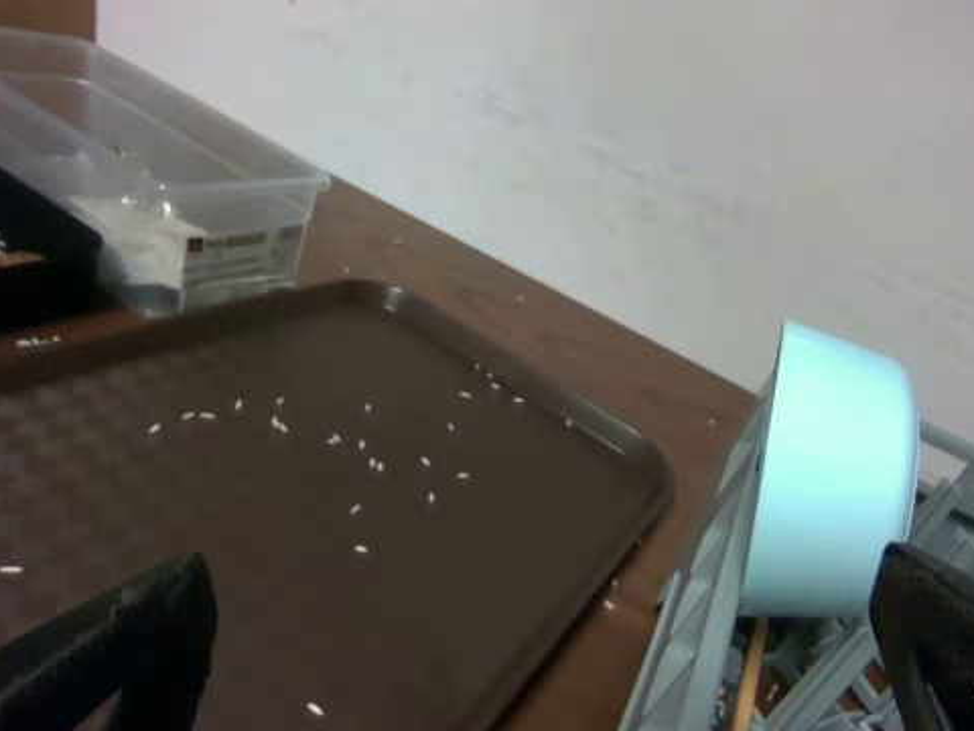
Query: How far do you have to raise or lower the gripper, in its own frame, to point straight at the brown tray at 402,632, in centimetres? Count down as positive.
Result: 15.2
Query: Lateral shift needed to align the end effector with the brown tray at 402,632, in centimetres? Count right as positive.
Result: -5.9
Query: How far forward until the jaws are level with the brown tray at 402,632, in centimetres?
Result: 13.7
